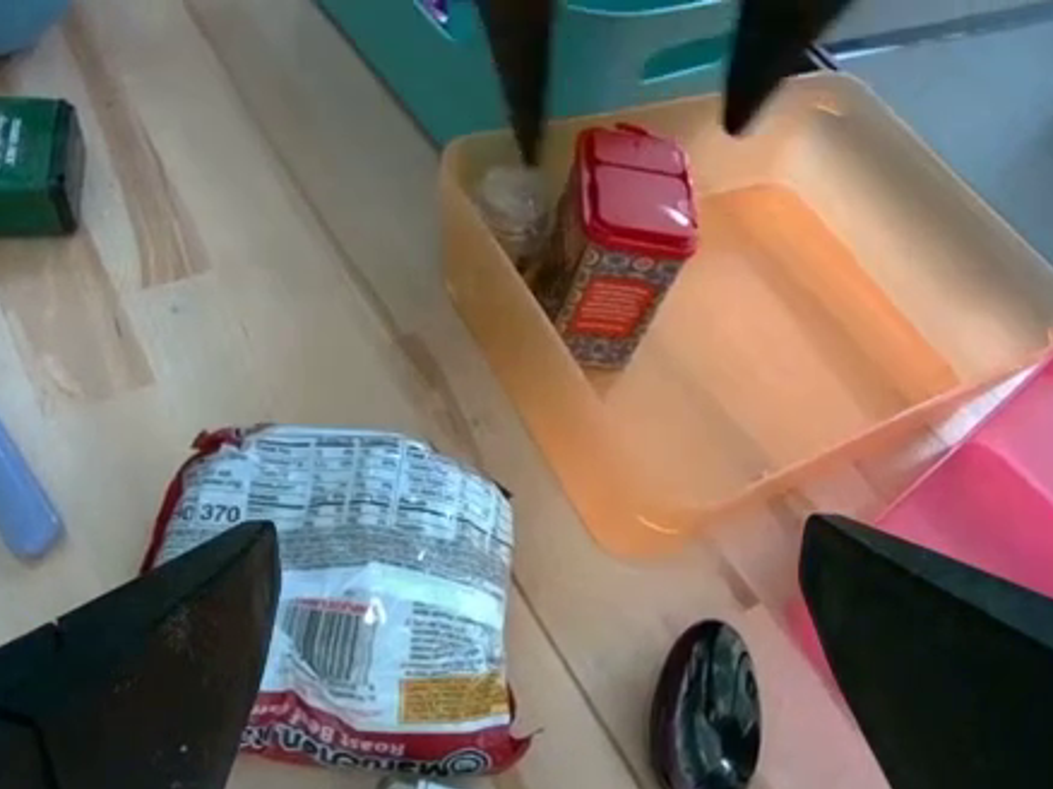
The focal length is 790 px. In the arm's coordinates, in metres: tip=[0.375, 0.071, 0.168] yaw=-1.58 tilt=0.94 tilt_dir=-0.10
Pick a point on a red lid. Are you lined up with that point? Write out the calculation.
Red lid: pixel (616, 236)
Going straight down, the gripper lands at: (456, 763)
Error right in the picture ≈ 0.051 m
Error up in the picture ≈ 0.177 m
Picture right, in the arm's axes = (cos(yaw), sin(yaw)) = (cos(-1.58), sin(-1.58)) = (-0.009, -1.000)
Picture up, in the arm's axes = (-sin(yaw), cos(yaw)) = (1.000, -0.009)
Move = error right · picture right + error up · picture up = 0.051 · (-0.009, -1.000) + 0.177 · (1.000, -0.009) = (0.177, -0.053) m
New position = tip + move = (0.375, 0.071) + (0.177, -0.053) = (0.552, 0.018) m
Length of the move = √(0.177² + (-0.053)²) = 0.185 m
Lined up (within 0.02 m)? 0.185 ≥ 0.02, so no
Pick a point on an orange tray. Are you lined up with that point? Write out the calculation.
Orange tray: pixel (852, 362)
Going straight down, the gripper lands at: (456, 763)
Error right in the picture ≈ 0.200 m
Error up in the picture ≈ 0.201 m
Picture right, in the arm's axes = (cos(yaw), sin(yaw)) = (cos(-1.58), sin(-1.58)) = (-0.009, -1.000)
Picture up, in the arm's axes = (-sin(yaw), cos(yaw)) = (1.000, -0.009)
Move = error right · picture right + error up · picture up = 0.200 · (-0.009, -1.000) + 0.201 · (1.000, -0.009) = (0.199, -0.202) m
New position = tip + move = (0.375, 0.071) + (0.199, -0.202) = (0.574, -0.131) m
Length of the move = √(0.199² + (-0.202)²) = 0.284 m
Lined up (within 0.02 m)? 0.284 ≥ 0.02, so no
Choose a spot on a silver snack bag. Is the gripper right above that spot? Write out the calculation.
Silver snack bag: pixel (335, 600)
Going straight down, the gripper lands at: (456, 763)
Error right in the picture ≈ -0.040 m
Error up in the picture ≈ 0.043 m
Picture right, in the arm's axes = (cos(yaw), sin(yaw)) = (cos(-1.58), sin(-1.58)) = (-0.009, -1.000)
Picture up, in the arm's axes = (-sin(yaw), cos(yaw)) = (1.000, -0.009)
Move = error right · picture right + error up · picture up = -0.040 · (-0.009, -1.000) + 0.043 · (1.000, -0.009) = (0.043, 0.040) m
New position = tip + move = (0.375, 0.071) + (0.043, 0.040) = (0.418, 0.111) m
Length of the move = √(0.043² + 0.040²) = 0.059 m
Lined up (within 0.02 m)? 0.059 ≥ 0.02, so no
